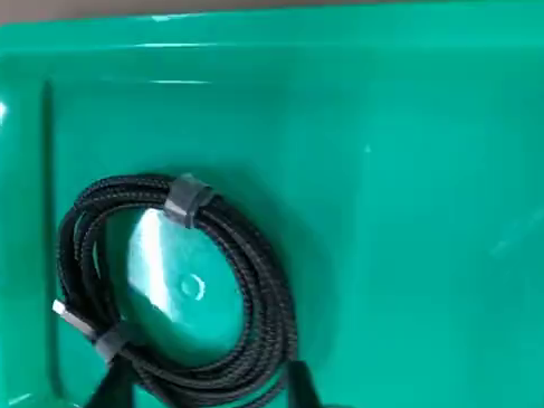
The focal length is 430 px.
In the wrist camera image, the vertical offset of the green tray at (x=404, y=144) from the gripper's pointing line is 8.5 centimetres up.
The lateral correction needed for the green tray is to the right.
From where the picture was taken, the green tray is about 18.0 centimetres away.
